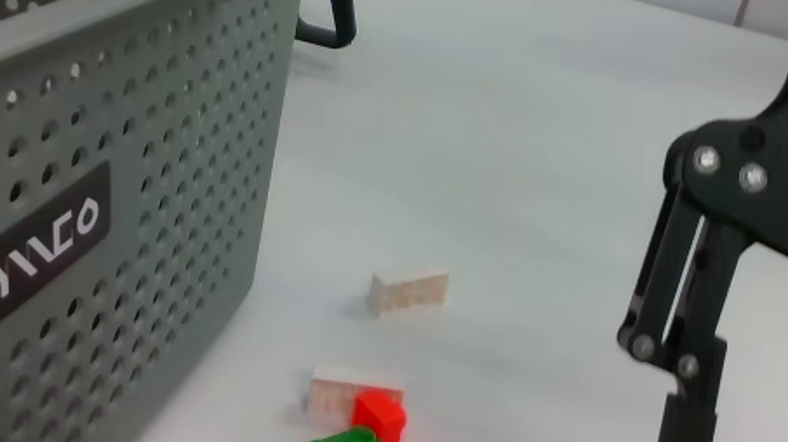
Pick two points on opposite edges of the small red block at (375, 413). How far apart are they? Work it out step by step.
Actual size ≈ 1.7 cm
Endpoints: (356, 400), (401, 430)
Apparent size = sqrt((401 - 356)^2 + (430 - 400)^2) = 54 px
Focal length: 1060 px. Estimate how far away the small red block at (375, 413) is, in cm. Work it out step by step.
Depth = focal length * actual size / apparent size = 1060 * 1.7 / 54 = 33.4 cm
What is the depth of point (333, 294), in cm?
42.3
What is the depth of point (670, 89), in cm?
70.4
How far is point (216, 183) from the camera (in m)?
0.320
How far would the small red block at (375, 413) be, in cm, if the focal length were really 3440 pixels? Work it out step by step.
Depth = focal length * actual size / apparent size = 3440 * 1.7 / 54 = 108.3 cm
